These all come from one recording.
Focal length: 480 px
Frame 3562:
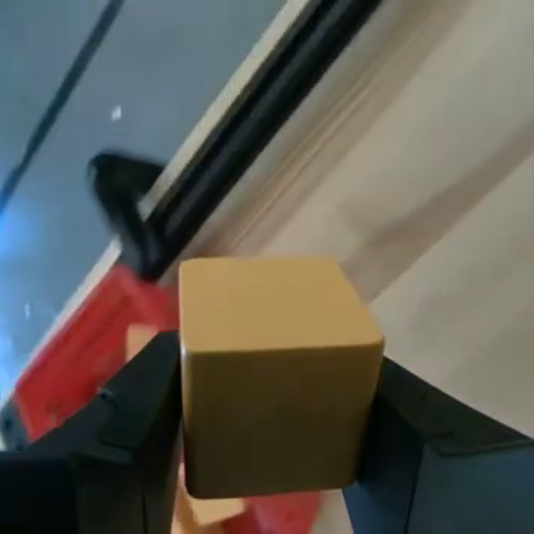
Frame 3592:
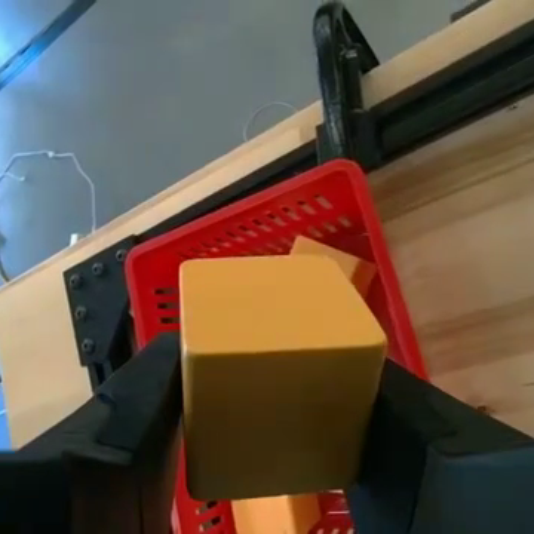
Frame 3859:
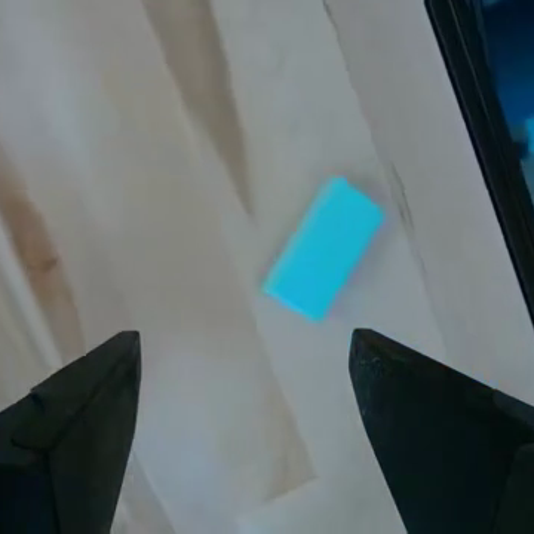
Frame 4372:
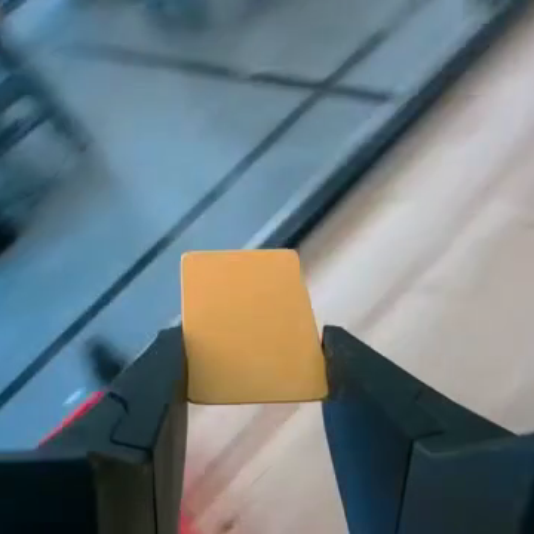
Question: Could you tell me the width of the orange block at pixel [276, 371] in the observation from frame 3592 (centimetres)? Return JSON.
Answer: {"estimate_cm": 3.0}

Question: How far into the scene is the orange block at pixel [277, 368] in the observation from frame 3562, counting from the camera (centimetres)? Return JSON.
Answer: {"estimate_cm": 7.2}

